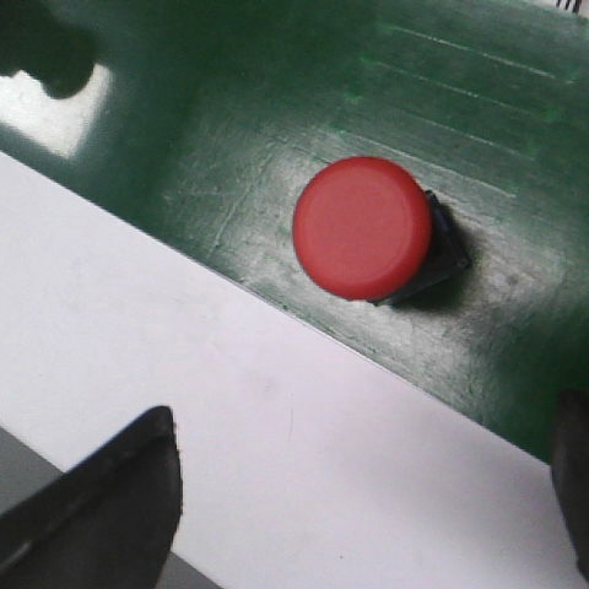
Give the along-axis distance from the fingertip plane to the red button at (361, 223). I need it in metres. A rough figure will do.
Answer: about 0.05 m
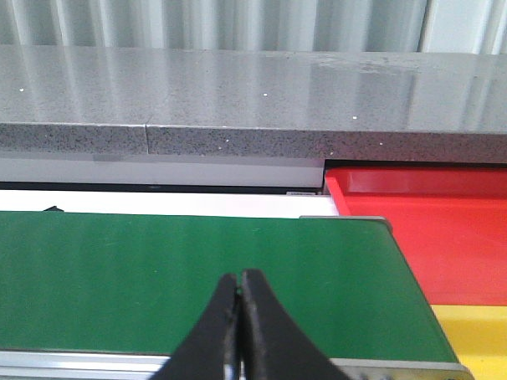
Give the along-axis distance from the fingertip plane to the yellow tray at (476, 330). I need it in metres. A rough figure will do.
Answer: about 0.16 m
